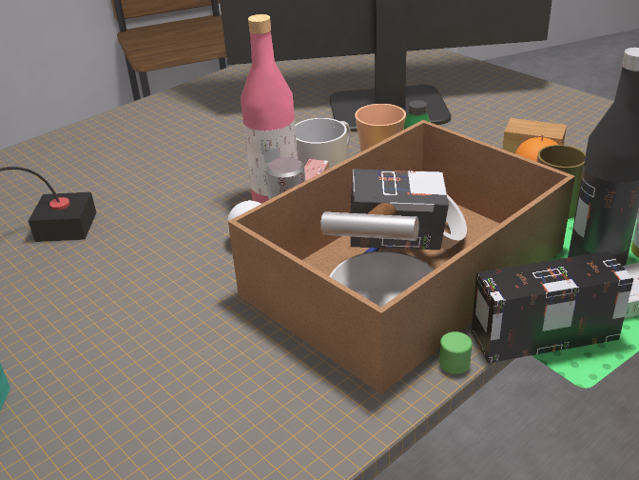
**Question:** Of the two, the point at (611, 430) and the hammer located at (371, 224), which one is farther back?
**Answer:** The point at (611, 430).

**Question:** Of the two, the cylinder located at (455, 352) and the point at (184, 172), which one is farther back?
**Answer:** The point at (184, 172).

**Question:** Of the two, the point at (340, 156) and the box located at (406, 201), which one is farther back?
**Answer:** The point at (340, 156).

**Question:** Of the two, the point at (458, 59) and the point at (258, 196), which one is farther back?
**Answer:** The point at (458, 59).

**Question:** I want to know how far the cylinder located at (455, 352) is from the point at (258, 196).
**Answer:** 0.437 m.

**Question:** Need depth of the point at (263, 400) from the camera.
**Answer:** 0.849 m.

**Question:** how about the point at (321, 344), is it farther than 2.2 m from the camera
Write 1 for yes and 0 for no.
**Answer:** 0

